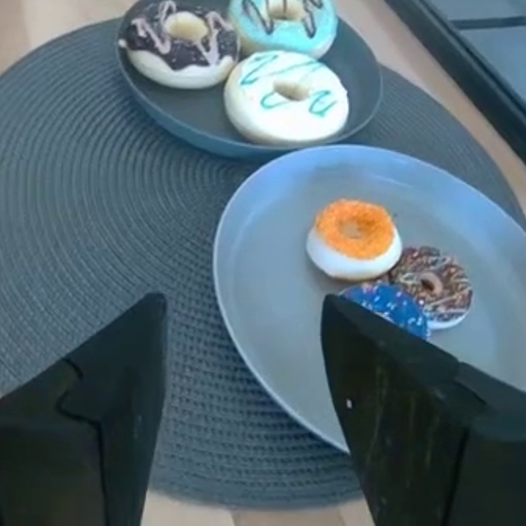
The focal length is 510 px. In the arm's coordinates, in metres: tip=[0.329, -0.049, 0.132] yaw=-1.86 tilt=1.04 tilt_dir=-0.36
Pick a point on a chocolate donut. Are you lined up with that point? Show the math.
Chocolate donut: at (427, 273)
Where the gripper would land if it went straight down: (180, 486)
Error right in the picture ≈ 0.128 m
Error up in the picture ≈ 0.104 m
Picture right, in the arm's axes = (cos(yaw), sin(yaw)) = (cos(-1.86), sin(-1.86)) = (-0.285, -0.958)
Picture up, in the arm's axes = (-sin(yaw), cos(yaw)) = (0.958, -0.285)
Move = error right * picture right + error up * picture up = 0.128 * (-0.285, -0.958) + 0.104 * (0.958, -0.285) = (0.063, -0.152) m
New position = tip + move = (0.329, -0.049) + (0.063, -0.152) = (0.392, -0.201) m
Length of the move = sqrt(0.063^2 + (-0.152)^2) = 0.165 m
Lined up (within 0.02 m)? 0.165 >= 0.02, so no
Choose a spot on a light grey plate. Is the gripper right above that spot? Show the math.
Light grey plate: at (515, 336)
Where the gripper would land if it went straight down: (180, 486)
Error right in the picture ≈ 0.176 m
Error up in the picture ≈ 0.075 m
Picture right, in the arm's axes = (cos(yaw), sin(yaw)) = (cos(-1.86), sin(-1.86)) = (-0.285, -0.958)
Picture up, in the arm's axes = (-sin(yaw), cos(yaw)) = (0.958, -0.285)
Move = error right * picture right + error up * picture up = 0.176 * (-0.285, -0.958) + 0.075 * (0.958, -0.285) = (0.022, -0.190) m
New position = tip + move = (0.329, -0.049) + (0.022, -0.190) = (0.351, -0.239) m
Length of the move = sqrt(0.022^2 + (-0.190)^2) = 0.191 m
Lined up (within 0.02 m)? 0.191 >= 0.02, so no
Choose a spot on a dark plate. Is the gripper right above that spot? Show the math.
Dark plate: at (187, 110)
Where the gripper would land if it went straight down: (180, 486)
Error right in the picture ≈ -0.002 m
Error up in the picture ≈ 0.229 m
Picture right, in the arm's axes = (cos(yaw), sin(yaw)) = (cos(-1.86), sin(-1.86)) = (-0.285, -0.958)
Picture up, in the arm's axes = (-sin(yaw), cos(yaw)) = (0.958, -0.285)
Move = error right * picture right + error up * picture up = -0.002 * (-0.285, -0.958) + 0.229 * (0.958, -0.285) = (0.220, -0.063) m
New position = tip + move = (0.329, -0.049) + (0.220, -0.063) = (0.549, -0.112) m
Length of the move = sqrt(0.220^2 + (-0.063)^2) = 0.229 m
Lined up (within 0.02 m)? 0.229 >= 0.02, so no
